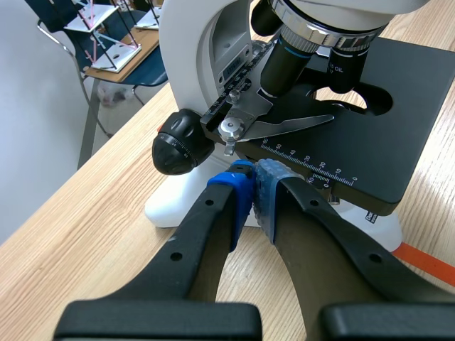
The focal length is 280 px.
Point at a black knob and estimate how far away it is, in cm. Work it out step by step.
Location: (180, 147)
Edge pixels: (162, 126), (199, 164)
Span in the image = √((199 - 162)² + (164 - 126)²) = 53 px
Actual span ≈ 4.9 cm
Depth = focal length · actual span / span in the image = 280 · 4.9 / 53 = 25.9 cm
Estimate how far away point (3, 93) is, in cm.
106.2
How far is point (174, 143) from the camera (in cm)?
25.3
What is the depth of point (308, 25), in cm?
13.7
